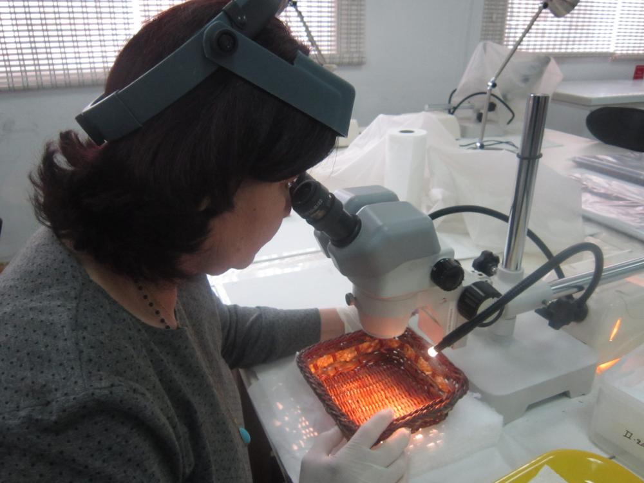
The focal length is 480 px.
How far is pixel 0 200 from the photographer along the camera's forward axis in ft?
7.37

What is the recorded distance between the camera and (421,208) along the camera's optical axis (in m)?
1.42

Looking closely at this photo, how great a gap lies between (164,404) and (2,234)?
2193 mm

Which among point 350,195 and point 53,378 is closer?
point 53,378

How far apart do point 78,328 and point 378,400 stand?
480 millimetres

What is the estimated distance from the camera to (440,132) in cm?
158

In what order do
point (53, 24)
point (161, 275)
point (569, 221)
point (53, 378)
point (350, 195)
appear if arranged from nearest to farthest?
point (53, 378) < point (161, 275) < point (350, 195) < point (569, 221) < point (53, 24)

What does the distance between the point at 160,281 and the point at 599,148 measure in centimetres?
223

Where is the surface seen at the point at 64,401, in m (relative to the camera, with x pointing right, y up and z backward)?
(-0.24, -0.15, -0.45)

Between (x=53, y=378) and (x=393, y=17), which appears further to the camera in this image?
(x=393, y=17)

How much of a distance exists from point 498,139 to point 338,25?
1.04m

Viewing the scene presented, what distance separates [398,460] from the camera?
669 mm

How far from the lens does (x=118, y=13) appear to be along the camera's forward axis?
2.21 m

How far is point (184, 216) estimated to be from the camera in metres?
0.53

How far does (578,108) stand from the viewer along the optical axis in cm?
323

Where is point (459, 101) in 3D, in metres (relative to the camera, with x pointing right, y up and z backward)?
(0.68, 0.69, -2.38)

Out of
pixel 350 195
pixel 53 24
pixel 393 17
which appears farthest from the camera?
pixel 393 17

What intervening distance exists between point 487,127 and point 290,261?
1.54 metres

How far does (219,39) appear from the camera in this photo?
1.51ft

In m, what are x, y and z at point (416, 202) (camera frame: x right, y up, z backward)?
(0.28, 0.11, -1.42)

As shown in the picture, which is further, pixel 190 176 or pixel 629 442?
pixel 629 442

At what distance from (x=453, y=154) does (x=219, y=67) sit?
107 cm

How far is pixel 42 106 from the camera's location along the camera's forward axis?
2.21 metres
